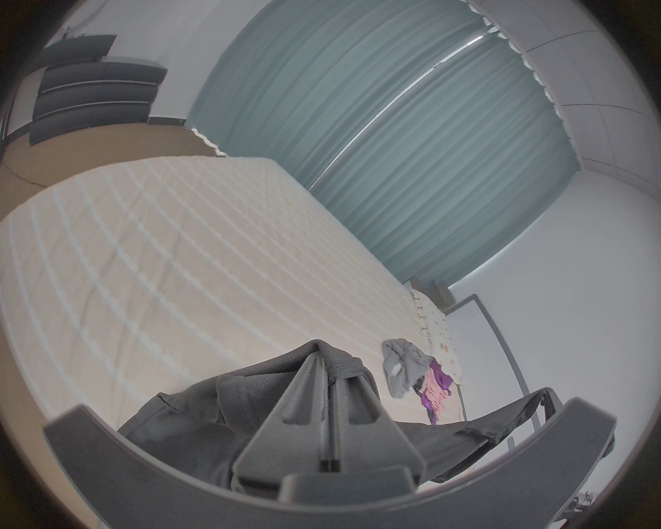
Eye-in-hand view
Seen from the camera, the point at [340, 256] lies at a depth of 906mm.
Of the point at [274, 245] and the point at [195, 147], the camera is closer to the point at [274, 245].
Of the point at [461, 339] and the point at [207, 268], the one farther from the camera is the point at [461, 339].
